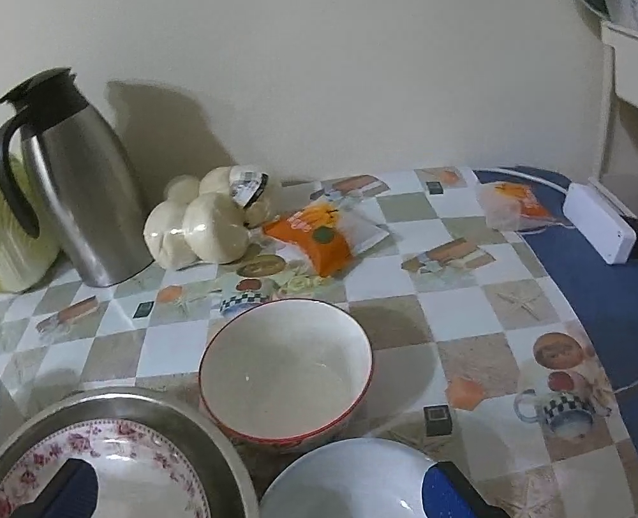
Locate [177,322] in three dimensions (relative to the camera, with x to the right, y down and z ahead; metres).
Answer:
(-0.139, 0.060, 0.363)

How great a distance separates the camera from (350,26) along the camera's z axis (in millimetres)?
435

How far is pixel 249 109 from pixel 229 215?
0.171 metres

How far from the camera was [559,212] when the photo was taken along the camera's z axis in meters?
0.461

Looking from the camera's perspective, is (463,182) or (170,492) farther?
(463,182)

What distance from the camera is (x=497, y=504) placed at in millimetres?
203

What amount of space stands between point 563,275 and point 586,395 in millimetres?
148

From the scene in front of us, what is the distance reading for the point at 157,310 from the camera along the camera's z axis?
38.2cm

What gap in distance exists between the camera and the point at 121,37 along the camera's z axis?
0.399m

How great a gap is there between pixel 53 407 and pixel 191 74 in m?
0.415

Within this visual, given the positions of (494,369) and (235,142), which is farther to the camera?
(235,142)

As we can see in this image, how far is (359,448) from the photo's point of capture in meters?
0.198

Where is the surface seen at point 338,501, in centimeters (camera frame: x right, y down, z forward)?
(1.6, 13.9, 19.8)

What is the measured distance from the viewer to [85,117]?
14.04 inches

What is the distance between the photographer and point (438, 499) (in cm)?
8.9

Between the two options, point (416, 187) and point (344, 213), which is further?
point (416, 187)

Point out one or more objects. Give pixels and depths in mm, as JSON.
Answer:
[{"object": "orange packet", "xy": [322, 238], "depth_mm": 389}, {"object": "round metal basin", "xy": [244, 508], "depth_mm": 166}, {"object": "red-rimmed bowl", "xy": [287, 373], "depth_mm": 302}, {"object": "table", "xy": [492, 292], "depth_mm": 354}, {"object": "steel thermos jug", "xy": [76, 184], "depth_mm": 371}]

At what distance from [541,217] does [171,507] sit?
1.490 feet
